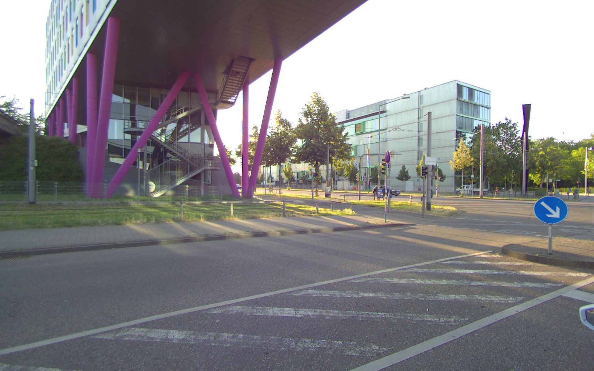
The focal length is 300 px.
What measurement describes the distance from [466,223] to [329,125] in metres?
26.9

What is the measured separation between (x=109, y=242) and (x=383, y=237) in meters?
7.73

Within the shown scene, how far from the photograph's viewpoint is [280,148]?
48.8m

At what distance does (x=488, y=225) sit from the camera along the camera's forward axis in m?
12.9

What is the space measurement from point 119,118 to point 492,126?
7239cm

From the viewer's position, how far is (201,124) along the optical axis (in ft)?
107

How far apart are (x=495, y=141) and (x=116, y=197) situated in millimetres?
76132

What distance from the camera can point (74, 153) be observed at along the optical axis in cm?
3145

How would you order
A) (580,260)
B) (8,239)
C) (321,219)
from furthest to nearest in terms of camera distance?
(321,219) → (8,239) → (580,260)

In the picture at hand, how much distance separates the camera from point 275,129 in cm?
4997

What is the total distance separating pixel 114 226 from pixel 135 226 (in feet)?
2.28

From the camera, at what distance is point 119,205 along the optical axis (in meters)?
19.3

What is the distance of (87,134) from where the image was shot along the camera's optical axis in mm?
25571

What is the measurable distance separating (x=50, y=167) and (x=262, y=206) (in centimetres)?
2285

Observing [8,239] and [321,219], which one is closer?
[8,239]

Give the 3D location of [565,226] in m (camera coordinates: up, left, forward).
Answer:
(-1.52, -10.83, 12.37)

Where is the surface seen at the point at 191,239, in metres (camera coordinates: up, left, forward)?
(-1.46, 3.19, 8.98)

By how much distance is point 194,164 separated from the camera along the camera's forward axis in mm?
33735

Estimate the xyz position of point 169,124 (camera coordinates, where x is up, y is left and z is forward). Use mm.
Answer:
(7271, 15478, 36240)

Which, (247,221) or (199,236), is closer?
(199,236)

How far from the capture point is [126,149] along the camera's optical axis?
33353 millimetres

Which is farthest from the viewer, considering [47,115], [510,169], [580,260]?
[510,169]

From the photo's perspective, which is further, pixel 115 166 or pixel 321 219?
pixel 115 166
